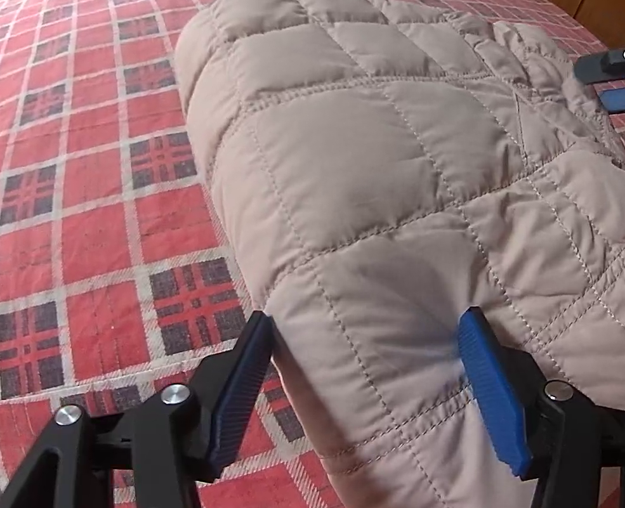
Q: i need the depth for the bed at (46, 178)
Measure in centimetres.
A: Maybe 17.8 centimetres.
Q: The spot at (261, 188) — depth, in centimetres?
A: The depth is 13.0 centimetres.
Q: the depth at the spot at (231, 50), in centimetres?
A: About 15.6 centimetres from the camera.
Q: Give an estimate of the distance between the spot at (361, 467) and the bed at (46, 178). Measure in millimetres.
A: Looks like 207 millimetres.
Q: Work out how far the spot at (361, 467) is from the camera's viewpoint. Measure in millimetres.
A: Depth: 100 millimetres.
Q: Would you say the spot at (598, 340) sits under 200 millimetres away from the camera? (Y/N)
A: Y
